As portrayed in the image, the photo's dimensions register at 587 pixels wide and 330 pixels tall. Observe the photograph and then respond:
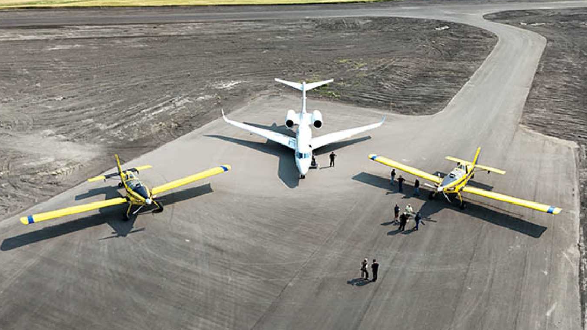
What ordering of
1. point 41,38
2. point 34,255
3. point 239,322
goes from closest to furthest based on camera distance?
point 239,322
point 34,255
point 41,38

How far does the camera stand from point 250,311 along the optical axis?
20.8m

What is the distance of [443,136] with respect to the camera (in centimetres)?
4020

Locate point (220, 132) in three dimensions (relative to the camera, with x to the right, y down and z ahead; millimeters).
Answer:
(-7049, -3183, 41338)

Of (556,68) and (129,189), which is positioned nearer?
(129,189)

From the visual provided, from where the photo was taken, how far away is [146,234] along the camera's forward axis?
26.4 m

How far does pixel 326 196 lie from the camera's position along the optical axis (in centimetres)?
3051

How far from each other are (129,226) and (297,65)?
3909 centimetres

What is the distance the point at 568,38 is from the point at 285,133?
205 feet

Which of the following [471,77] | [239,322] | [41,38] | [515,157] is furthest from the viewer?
[41,38]

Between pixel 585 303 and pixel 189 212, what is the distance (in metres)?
23.2

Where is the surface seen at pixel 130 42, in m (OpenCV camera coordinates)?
(-25.72, -19.48, 67.77)

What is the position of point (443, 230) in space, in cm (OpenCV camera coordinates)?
(947, 410, 2657)

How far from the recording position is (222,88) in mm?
52280

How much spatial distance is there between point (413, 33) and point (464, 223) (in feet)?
192

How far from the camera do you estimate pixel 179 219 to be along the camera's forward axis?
27926mm

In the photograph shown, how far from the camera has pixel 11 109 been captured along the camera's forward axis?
44383 mm

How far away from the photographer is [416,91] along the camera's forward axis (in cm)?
5178

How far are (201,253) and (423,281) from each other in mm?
12536

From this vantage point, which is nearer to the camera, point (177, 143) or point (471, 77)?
point (177, 143)

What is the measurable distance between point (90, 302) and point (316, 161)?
19946mm

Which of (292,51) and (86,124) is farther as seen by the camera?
(292,51)

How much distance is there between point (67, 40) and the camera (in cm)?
6719
